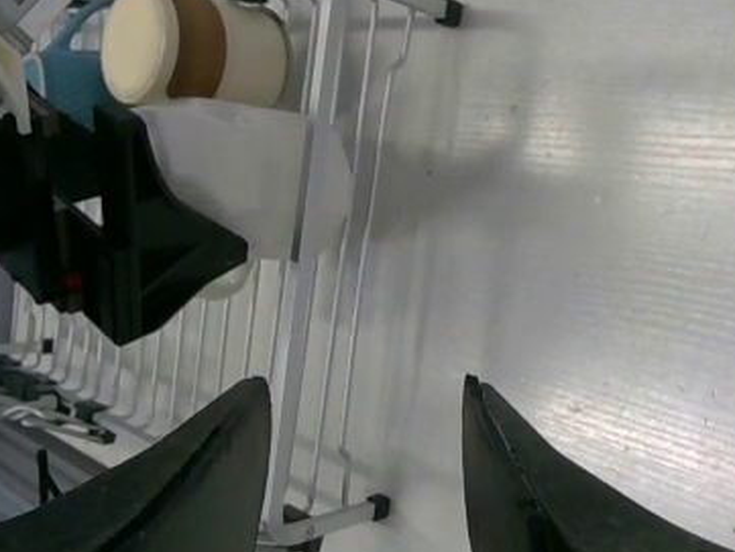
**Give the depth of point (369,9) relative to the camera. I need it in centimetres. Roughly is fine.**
50 centimetres

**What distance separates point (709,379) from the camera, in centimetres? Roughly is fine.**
36 centimetres

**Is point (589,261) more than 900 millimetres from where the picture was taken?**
no

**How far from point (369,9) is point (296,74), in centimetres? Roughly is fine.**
6 centimetres

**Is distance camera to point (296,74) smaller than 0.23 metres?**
no

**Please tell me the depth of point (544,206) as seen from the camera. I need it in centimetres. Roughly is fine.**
42 centimetres

